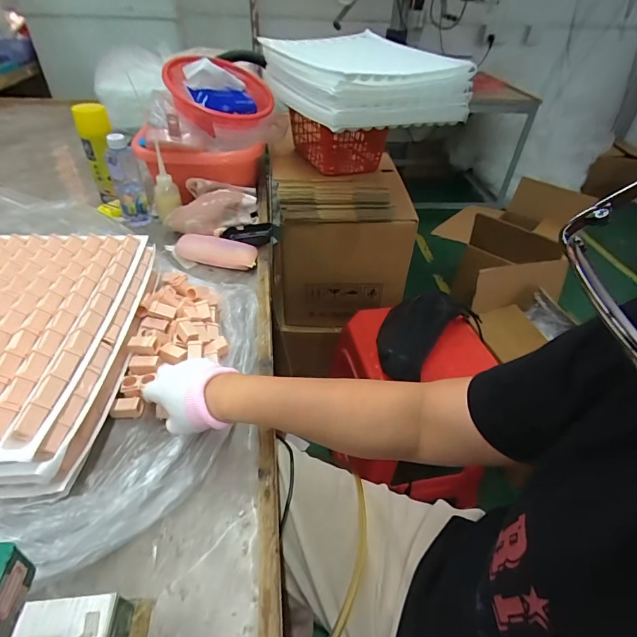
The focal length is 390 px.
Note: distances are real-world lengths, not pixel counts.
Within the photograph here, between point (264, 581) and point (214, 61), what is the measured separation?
0.920 m

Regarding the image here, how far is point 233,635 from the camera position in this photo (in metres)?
0.341

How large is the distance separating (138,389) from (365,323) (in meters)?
0.524

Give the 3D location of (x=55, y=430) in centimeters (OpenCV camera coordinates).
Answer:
(-26.2, 11.2, 39.3)

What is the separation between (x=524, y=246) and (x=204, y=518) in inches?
52.66

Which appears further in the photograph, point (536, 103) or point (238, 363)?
point (536, 103)

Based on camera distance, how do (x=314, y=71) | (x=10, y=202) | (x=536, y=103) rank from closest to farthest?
(x=10, y=202)
(x=314, y=71)
(x=536, y=103)

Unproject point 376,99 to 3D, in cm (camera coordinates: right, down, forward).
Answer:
(10.2, -38.5, 69.4)

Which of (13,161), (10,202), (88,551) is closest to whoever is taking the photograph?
(88,551)

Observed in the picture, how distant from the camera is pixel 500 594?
0.255m

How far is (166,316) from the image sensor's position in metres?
0.579

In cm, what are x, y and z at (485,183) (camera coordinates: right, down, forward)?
(93.6, -75.5, 220.9)

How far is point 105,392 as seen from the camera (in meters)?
0.482

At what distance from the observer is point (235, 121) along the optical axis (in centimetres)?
80.3

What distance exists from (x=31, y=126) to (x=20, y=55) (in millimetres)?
929

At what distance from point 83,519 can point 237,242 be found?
0.503m

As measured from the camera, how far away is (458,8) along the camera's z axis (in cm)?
175.7

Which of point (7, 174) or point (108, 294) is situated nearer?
point (108, 294)

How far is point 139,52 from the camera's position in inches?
48.16

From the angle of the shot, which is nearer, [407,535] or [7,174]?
[407,535]

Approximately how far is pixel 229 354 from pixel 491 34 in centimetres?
214.5

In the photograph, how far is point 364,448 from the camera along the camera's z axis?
40.8 centimetres

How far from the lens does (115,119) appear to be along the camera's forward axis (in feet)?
4.152
